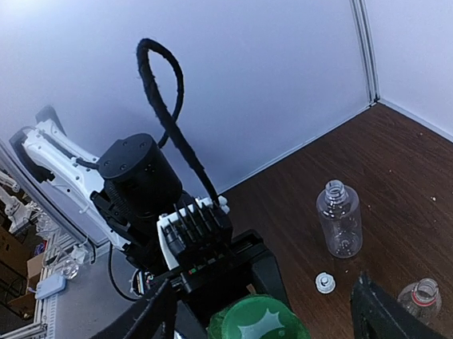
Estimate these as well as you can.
Rejecting the object shown higher in the frame, which of the white cap at (325, 283) or the bottle at (338, 206) would be chosen? Answer: the white cap
Suppose the white cap at (325, 283) gets nudged to the left in the picture; would it end up more centred? Answer: yes
